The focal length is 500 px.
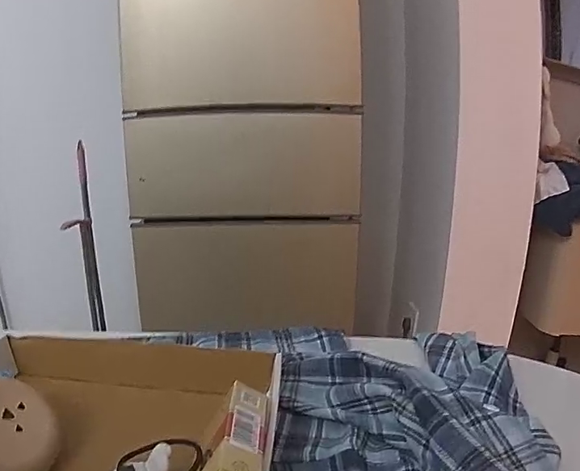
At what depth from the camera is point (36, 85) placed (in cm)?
147.5

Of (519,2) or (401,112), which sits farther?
(401,112)

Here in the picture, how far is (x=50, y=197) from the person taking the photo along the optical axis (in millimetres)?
1567

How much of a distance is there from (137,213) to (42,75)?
78.6 centimetres

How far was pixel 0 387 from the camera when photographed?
28.4cm

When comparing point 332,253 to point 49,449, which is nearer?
point 49,449

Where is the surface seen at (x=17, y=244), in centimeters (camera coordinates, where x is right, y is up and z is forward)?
(-97.0, 0.0, 159.8)

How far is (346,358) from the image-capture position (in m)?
0.39

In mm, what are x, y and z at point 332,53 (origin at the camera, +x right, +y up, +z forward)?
(100, 402, 1040)

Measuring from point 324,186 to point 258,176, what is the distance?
0.477ft

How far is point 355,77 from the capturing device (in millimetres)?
1055

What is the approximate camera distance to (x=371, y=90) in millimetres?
1594

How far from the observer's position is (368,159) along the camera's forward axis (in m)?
1.65

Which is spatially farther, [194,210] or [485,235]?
[485,235]

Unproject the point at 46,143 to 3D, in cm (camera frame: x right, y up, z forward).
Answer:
(-80.3, 34.5, 152.5)

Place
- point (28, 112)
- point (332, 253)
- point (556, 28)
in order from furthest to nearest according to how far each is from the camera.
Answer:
point (556, 28) > point (28, 112) > point (332, 253)

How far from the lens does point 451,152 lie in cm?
122.0

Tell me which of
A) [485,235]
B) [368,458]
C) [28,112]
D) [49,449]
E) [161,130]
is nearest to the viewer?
[49,449]

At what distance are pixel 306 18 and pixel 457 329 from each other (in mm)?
881

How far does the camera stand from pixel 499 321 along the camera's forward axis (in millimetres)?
1302

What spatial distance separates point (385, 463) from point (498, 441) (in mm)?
79

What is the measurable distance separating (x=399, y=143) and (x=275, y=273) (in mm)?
756

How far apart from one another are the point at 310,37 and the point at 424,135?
539 millimetres
